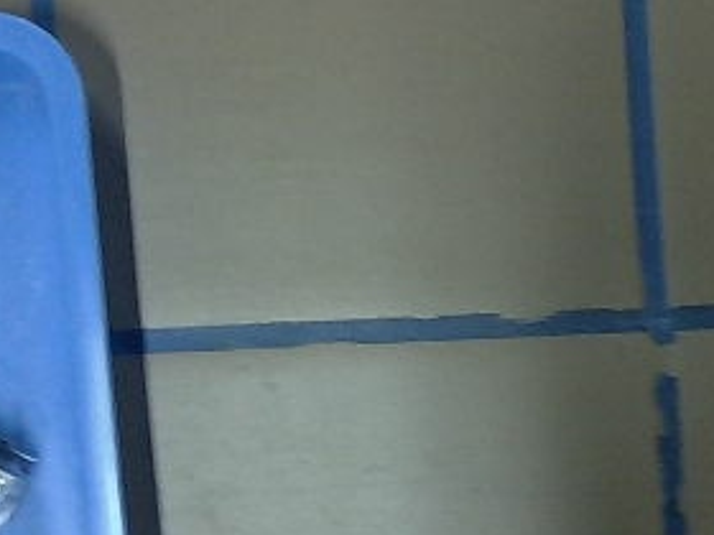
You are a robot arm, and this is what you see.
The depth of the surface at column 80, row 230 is 457 mm.
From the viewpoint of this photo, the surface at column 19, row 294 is 490 mm away.
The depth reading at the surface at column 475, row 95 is 469 mm.
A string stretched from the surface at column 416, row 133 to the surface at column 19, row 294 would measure 173 mm.
